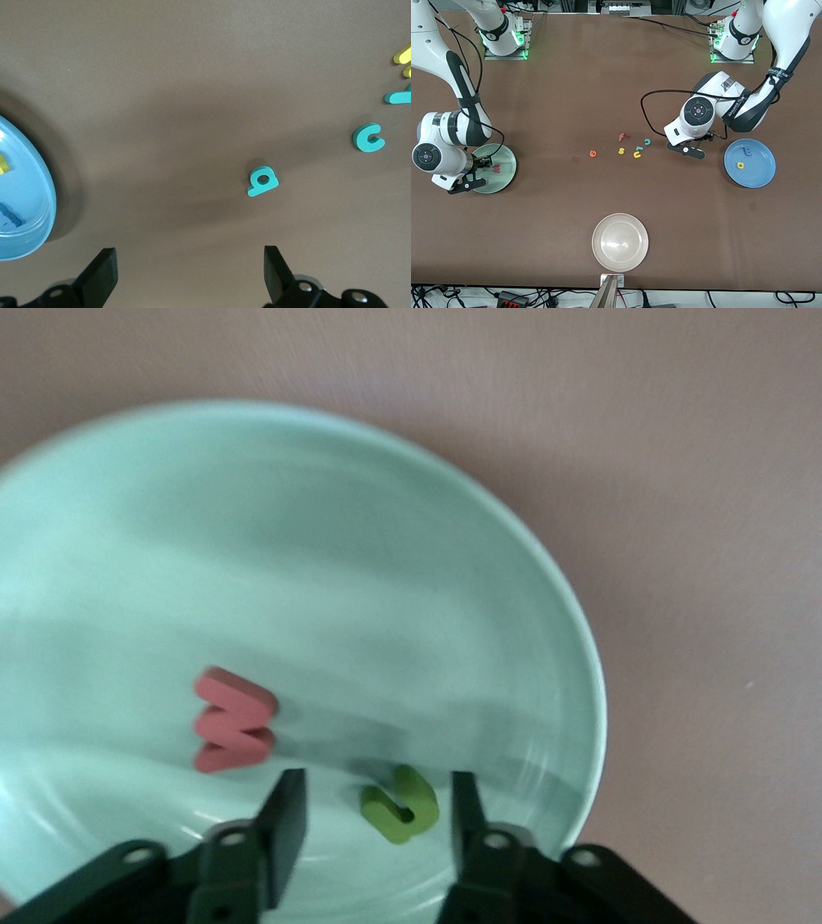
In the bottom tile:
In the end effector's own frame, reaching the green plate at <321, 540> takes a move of 1.6 centimeters left, 8.4 centimeters up and 0.9 centimeters back.
